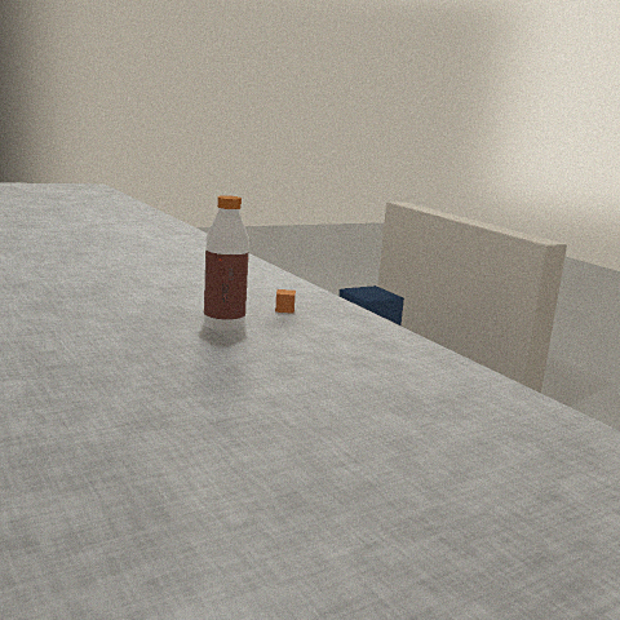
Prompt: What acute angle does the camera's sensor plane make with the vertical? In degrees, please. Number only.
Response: 17

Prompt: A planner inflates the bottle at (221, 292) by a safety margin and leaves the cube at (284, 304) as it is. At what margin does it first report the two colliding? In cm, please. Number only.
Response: 6.8

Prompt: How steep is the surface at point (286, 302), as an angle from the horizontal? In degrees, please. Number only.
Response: 90

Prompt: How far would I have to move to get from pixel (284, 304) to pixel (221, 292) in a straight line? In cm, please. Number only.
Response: 13.3

